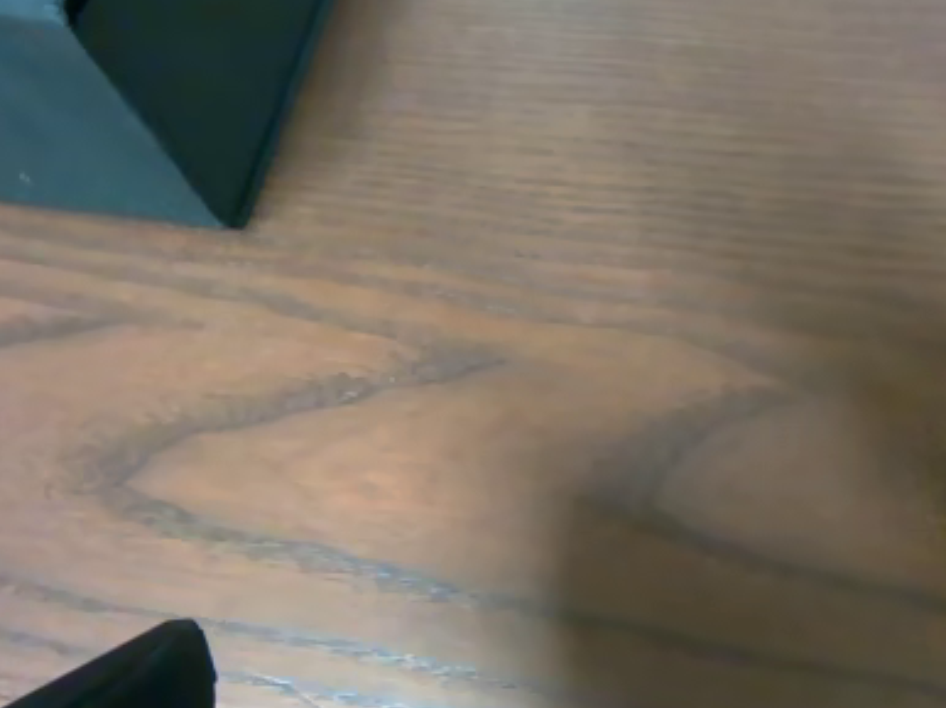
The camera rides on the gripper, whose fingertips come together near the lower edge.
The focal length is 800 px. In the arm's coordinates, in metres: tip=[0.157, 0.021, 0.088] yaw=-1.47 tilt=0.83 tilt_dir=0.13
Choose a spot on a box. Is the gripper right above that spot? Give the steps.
Box: at (40, 77)
Spot straight below the gripper: (599, 704)
Error right in the picture ≈ -0.125 m
Error up in the picture ≈ 0.127 m
Picture right, in the arm's axes = (cos(yaw), sin(yaw)) = (cos(-1.47), sin(-1.47)) = (0.101, -0.995)
Picture up, in the arm's axes = (-sin(yaw), cos(yaw)) = (0.995, 0.101)
Move = error right × picture right + error up × picture up = -0.125 × (0.101, -0.995) + 0.127 × (0.995, 0.101) = (0.114, 0.137) m
Goal = tip + move = (0.157, 0.021) + (0.114, 0.137) = (0.271, 0.158) m
Length of the move = √(0.114² + 0.137²) = 0.178 m
Lined up (within 0.02 m)? 0.178 ≥ 0.02, so no
